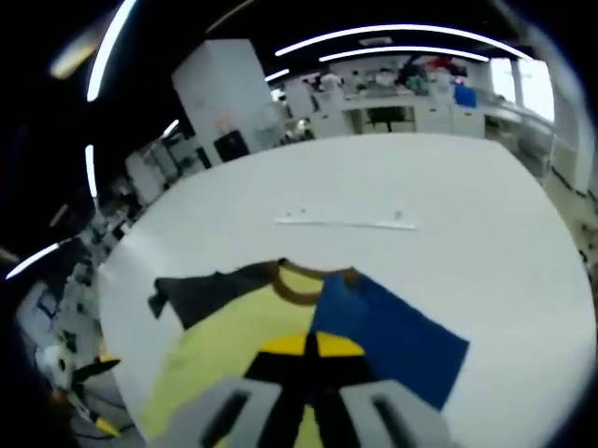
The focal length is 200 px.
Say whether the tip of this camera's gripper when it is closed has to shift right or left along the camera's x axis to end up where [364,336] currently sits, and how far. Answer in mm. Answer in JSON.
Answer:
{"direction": "right", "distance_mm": 55}

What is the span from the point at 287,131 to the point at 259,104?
0.637m

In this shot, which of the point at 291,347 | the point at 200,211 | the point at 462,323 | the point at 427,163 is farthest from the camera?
the point at 200,211

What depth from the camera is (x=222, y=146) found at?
2251 millimetres

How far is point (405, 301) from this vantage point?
0.214 m

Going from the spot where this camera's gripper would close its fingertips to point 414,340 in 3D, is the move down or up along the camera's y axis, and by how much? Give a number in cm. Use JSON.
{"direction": "down", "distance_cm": 5.5}

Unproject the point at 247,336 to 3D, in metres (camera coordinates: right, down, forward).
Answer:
(-0.084, 0.133, 0.246)

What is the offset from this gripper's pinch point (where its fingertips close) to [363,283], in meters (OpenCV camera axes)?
(0.065, -0.001, 0.125)

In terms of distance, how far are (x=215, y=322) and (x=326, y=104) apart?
233.6cm

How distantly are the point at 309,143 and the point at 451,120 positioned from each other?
1.676 meters

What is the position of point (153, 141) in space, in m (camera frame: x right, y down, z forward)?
(-4.404, -2.919, 3.771)

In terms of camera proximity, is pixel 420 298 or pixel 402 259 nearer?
pixel 420 298

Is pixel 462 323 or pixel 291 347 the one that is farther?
pixel 462 323

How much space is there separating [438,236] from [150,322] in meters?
0.613

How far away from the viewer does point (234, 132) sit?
7.160 ft

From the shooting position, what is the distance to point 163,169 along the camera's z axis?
427.2 cm

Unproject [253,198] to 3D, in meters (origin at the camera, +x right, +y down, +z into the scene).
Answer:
(-0.163, -0.136, 0.576)

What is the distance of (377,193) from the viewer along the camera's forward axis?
0.401 m

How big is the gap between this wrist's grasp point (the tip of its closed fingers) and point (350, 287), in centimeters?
13.4

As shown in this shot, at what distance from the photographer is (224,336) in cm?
25.3

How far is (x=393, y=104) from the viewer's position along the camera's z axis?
5.113ft

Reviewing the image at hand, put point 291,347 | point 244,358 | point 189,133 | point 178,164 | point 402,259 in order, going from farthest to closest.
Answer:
point 178,164, point 189,133, point 402,259, point 244,358, point 291,347

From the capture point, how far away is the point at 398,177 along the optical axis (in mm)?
424

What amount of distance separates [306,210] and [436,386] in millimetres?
399

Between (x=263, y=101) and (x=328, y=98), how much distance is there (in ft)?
4.090

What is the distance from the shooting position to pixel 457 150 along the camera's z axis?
0.459 metres

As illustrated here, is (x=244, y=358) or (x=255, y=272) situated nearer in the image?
(x=244, y=358)
